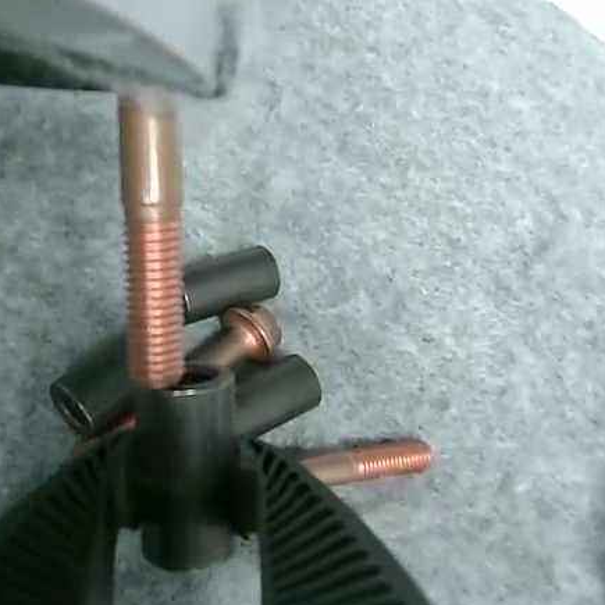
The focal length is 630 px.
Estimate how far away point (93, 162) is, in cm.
21.5
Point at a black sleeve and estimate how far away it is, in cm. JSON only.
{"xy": [182, 449], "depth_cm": 11.3}
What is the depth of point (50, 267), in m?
0.189
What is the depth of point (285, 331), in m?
0.199
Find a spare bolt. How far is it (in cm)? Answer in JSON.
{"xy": [367, 463], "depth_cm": 17.6}
